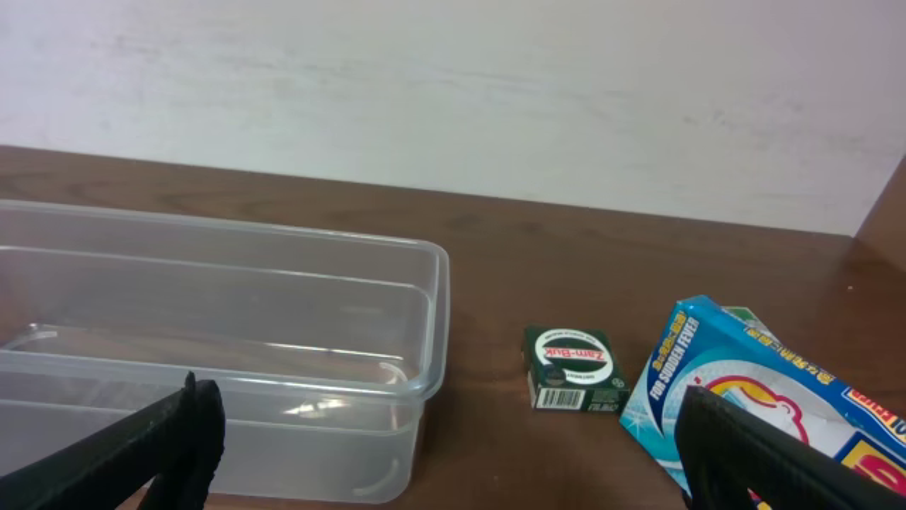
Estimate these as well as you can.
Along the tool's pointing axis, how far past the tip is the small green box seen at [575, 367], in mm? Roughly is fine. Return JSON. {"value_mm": 187}
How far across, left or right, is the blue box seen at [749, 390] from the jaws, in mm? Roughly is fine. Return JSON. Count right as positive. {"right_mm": 156}
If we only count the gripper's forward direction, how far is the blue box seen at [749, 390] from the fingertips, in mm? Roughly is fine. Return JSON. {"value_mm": 116}
